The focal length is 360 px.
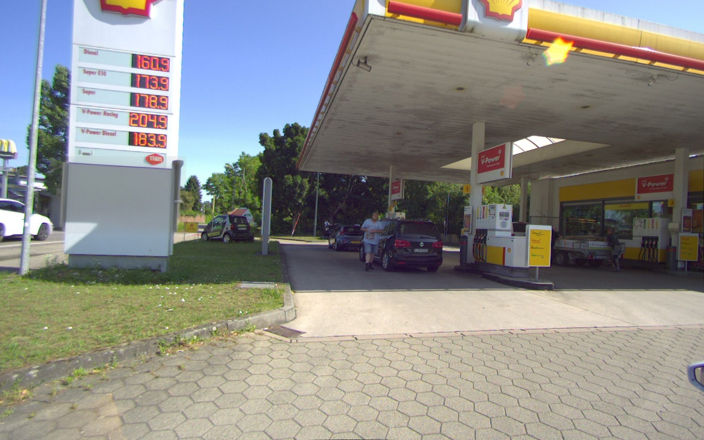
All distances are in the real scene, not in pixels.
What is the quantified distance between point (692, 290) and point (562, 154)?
8.85m

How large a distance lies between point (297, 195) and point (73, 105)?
29.1m

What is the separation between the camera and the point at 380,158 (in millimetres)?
19768

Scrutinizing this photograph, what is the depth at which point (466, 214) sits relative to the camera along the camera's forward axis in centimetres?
1194

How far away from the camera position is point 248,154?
59498 millimetres

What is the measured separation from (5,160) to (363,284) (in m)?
50.1

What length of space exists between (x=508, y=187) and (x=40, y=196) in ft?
237

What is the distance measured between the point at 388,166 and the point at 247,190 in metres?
37.0

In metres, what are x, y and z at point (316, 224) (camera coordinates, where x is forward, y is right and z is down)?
(40.96, -4.31, 0.26)

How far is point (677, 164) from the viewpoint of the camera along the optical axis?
1387 centimetres

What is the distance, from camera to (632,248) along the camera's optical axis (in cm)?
1533

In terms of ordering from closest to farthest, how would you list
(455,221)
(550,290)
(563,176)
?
(550,290) → (563,176) → (455,221)

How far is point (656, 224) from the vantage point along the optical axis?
14.4 m

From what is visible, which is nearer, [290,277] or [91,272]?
[91,272]

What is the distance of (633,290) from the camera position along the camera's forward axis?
870 centimetres

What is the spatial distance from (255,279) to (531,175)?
831 inches

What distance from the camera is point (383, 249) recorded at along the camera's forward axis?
11.1 meters

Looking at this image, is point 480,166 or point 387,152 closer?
point 480,166

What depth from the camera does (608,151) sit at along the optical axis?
1553 cm

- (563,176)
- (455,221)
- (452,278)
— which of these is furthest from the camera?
(455,221)

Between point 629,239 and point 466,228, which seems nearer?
point 466,228

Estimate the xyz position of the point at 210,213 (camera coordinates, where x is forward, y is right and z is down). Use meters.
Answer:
(18.00, -7.19, -0.42)

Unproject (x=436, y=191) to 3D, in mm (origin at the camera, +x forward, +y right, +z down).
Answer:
(37203, 8487, -3061)
